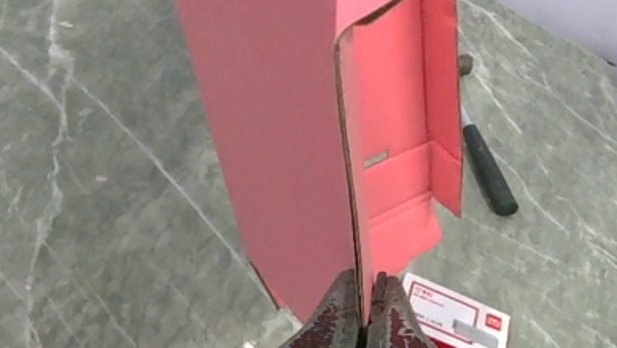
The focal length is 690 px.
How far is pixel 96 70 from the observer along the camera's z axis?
1.533 feet

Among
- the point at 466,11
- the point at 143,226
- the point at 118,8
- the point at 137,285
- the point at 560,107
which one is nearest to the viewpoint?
the point at 137,285

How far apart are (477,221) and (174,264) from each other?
20.5 cm

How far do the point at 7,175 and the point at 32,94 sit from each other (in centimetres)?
6.7

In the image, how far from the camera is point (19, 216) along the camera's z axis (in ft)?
1.24

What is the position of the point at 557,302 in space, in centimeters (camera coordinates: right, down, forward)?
(16.3, 8.4, 42.8)

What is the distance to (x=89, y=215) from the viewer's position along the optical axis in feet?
1.27

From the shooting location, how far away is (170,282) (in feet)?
1.22

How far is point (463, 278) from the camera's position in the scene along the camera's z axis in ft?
1.39

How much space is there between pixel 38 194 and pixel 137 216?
0.05 metres

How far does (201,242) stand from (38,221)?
83mm

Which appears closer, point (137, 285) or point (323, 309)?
point (323, 309)

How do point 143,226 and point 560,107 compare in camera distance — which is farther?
point 560,107

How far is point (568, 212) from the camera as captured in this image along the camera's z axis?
0.49m

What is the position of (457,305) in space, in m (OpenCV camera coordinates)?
(0.086, 0.076, 0.387)

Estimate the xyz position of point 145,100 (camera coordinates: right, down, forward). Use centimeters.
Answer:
(-10.2, -4.6, 46.0)

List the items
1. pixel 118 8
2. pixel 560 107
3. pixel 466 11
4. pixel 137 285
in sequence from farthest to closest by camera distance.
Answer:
pixel 466 11 > pixel 560 107 > pixel 118 8 > pixel 137 285

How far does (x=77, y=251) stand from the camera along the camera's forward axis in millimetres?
371

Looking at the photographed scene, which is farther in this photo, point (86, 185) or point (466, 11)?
point (466, 11)

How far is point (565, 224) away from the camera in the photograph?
1.584ft

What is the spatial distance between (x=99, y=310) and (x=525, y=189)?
0.31m

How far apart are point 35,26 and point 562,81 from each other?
1.429 ft

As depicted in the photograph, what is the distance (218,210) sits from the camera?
1.352 ft
